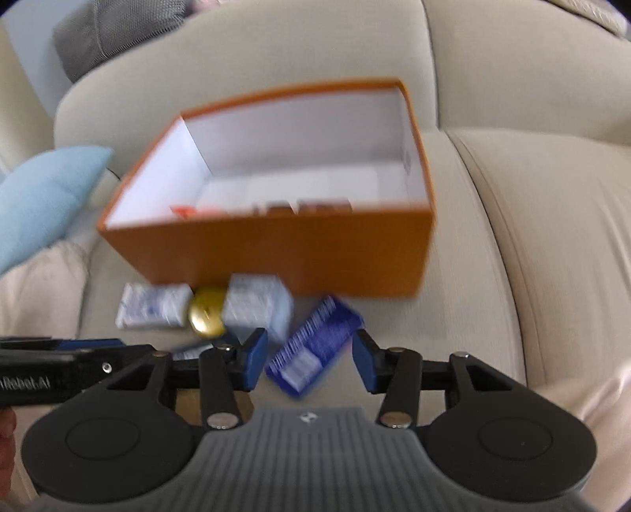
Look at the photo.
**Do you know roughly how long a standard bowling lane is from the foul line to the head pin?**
About 60 feet (18 m)

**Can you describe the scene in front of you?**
A black gripper with blue-tipped fingers is in front of a beige sofa. On the seat is an open orange-brown box with a white interior, and a few small items, including a dark blue package and a round gold object, lie in front of it. A light blue pillow rests to the left, with a grey cushion higher up.

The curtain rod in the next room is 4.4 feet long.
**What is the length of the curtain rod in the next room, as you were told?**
4.4 feet

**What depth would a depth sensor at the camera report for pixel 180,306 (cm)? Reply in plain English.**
The z-distance from the camera to pixel 180,306 is 28 cm.

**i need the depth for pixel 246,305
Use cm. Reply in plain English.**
Pixel 246,305 appears at a camera distance of 23 cm.

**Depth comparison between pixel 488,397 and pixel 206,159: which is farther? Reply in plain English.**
Between pixel 488,397 and pixel 206,159, the greater distance from the camera belongs to pixel 206,159.

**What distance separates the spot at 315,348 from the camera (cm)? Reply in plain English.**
In camera coordinates, the spot at 315,348 has a depth of 25 cm.

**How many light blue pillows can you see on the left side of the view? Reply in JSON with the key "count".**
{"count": 1}

